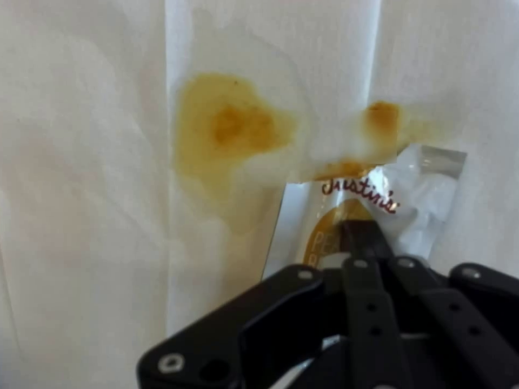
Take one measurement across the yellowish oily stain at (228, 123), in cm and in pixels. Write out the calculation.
Real span ~ 4.9 cm
Endpoints: (182, 176), (256, 92)
Span in pixels = sqrt((256 - 182)**2 + (176 - 92)**2) = 112 px
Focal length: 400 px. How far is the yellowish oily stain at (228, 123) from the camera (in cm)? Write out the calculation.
Distance from the camera = focal length * real span / span in pixels = 400 * 4.9 / 112 = 17.5 cm
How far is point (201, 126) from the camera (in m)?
0.169
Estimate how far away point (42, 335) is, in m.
0.207
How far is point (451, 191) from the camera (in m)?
0.168
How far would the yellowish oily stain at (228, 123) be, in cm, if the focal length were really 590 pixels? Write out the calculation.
Distance from the camera = focal length * real span / span in pixels = 590 * 4.9 / 112 = 25.8 cm
